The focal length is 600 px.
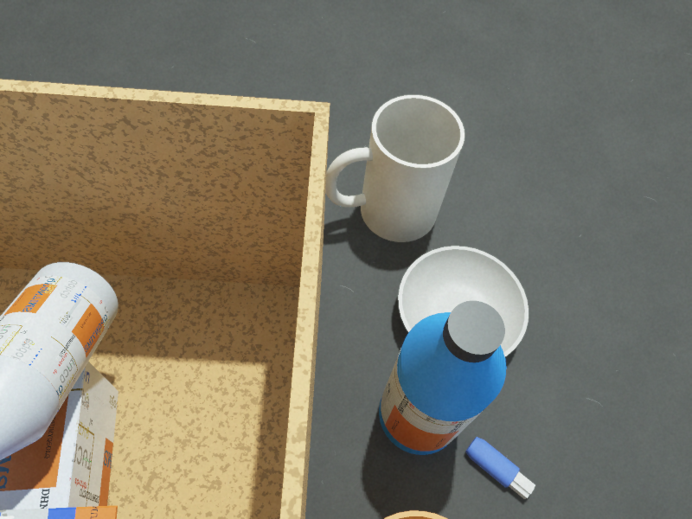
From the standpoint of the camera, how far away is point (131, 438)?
0.447m

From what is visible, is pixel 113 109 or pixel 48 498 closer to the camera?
pixel 113 109

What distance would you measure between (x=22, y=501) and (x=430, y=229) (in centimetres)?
37.2

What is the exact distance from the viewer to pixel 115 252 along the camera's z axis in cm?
47.2

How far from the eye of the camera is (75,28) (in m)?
0.646

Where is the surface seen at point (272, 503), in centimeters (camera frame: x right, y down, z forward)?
(-5.3, 17.5, 43.1)

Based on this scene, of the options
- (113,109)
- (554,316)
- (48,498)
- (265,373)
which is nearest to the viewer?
(113,109)

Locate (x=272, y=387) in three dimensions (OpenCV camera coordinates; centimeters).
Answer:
(-5.7, 10.0, 47.1)

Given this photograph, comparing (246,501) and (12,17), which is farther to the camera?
(12,17)

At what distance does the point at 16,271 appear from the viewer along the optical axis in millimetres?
505

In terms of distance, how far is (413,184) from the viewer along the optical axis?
0.465 m

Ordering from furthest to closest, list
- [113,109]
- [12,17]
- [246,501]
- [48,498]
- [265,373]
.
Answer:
[12,17]
[265,373]
[246,501]
[48,498]
[113,109]

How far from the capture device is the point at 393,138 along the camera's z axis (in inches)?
20.42

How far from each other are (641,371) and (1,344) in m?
0.467

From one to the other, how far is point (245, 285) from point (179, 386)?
0.099 metres

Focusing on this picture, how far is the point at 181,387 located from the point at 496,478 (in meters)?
0.248

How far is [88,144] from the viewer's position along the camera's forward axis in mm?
355

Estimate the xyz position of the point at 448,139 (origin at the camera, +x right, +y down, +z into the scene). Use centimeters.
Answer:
(8.4, -9.8, 49.3)

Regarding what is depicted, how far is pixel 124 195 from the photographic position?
0.402 m

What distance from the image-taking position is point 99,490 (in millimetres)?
410

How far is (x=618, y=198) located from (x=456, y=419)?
0.334 meters
